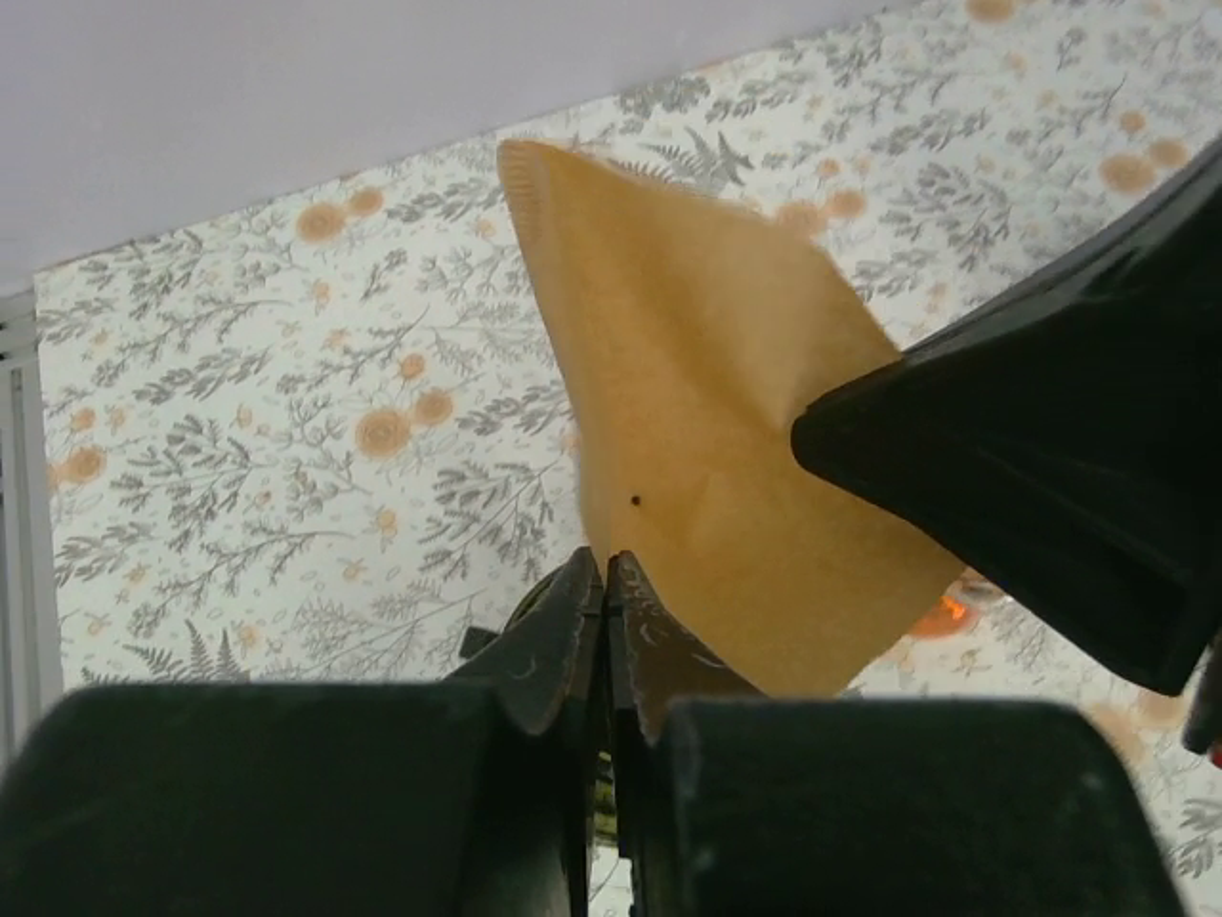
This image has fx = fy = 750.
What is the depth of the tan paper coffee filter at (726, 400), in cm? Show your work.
Physical span ≈ 6.3 cm
Opposite edges: (581, 445), (893, 350)
Span in pixels = √((893 - 581)² + (445 - 350)²) = 326 px
Depth = focal length · physical span / span in pixels = 750 · 6.3 / 326 = 14.5 cm
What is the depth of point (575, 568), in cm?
12.5
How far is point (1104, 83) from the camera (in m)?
0.62
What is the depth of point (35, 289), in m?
0.60
